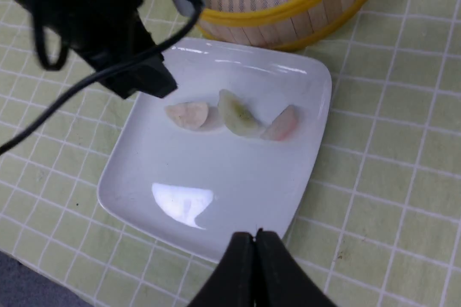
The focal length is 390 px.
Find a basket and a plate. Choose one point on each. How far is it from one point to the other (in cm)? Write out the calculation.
Basket: pixel (279, 24), depth ≈ 40.6 cm
Plate: pixel (197, 186), depth ≈ 43.6 cm
Gap in the image plane ≈ 19.3 cm
Depth gap = 43.6 − 40.6 = 3.0 cm
Distance = √(gap in the image plane² + depth gap²) = √(19.3² + 3.0²) = 19.5 cm
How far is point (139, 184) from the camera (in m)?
0.462
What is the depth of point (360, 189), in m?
0.380
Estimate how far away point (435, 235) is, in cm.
34.8
